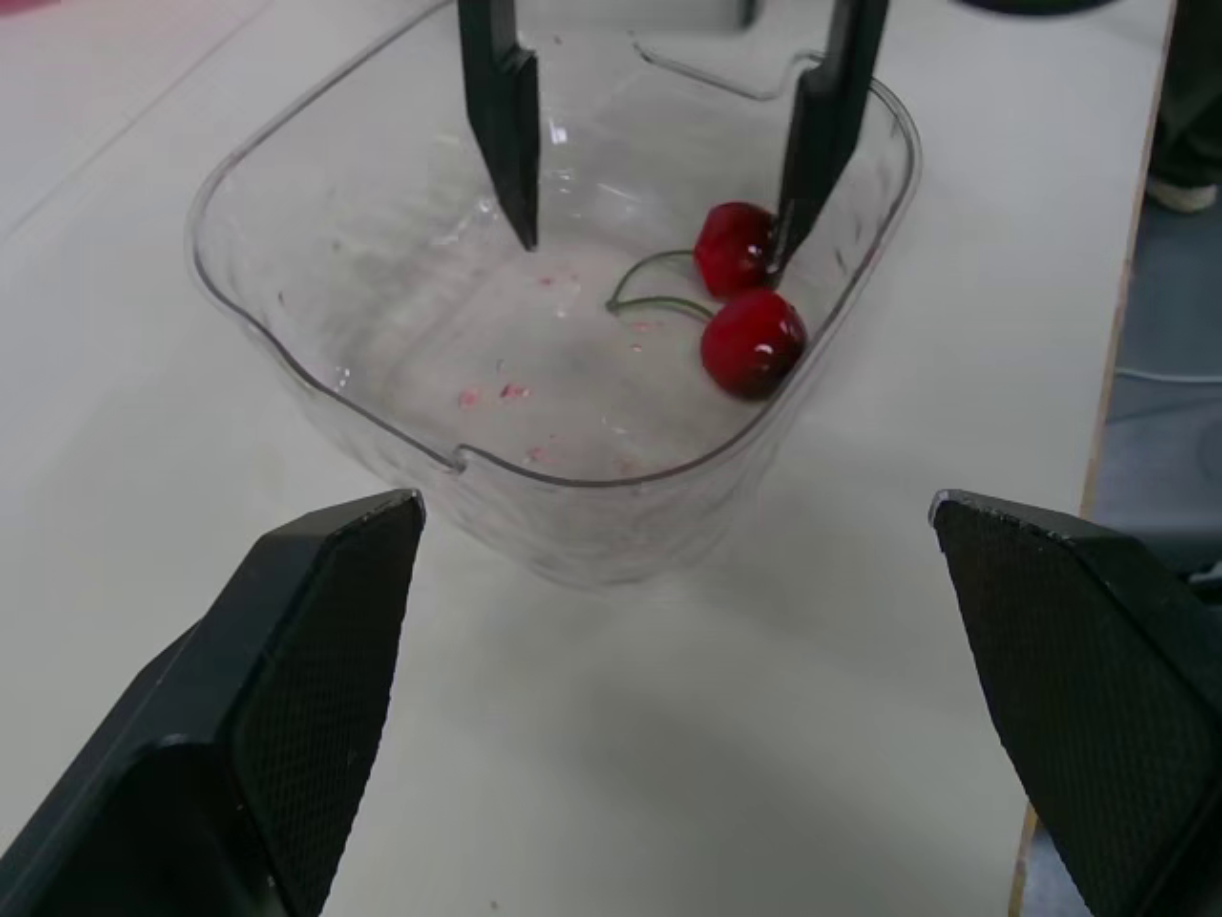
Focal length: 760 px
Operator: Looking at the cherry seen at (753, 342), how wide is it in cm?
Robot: 3.1 cm
